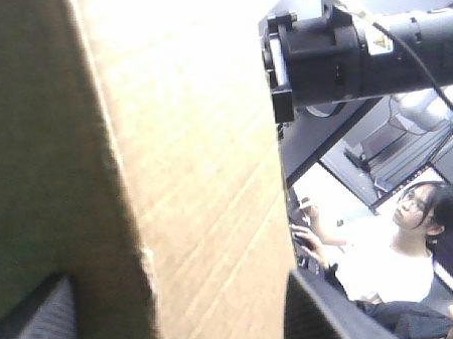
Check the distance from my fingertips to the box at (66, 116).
Approx. 5.3 centimeters.
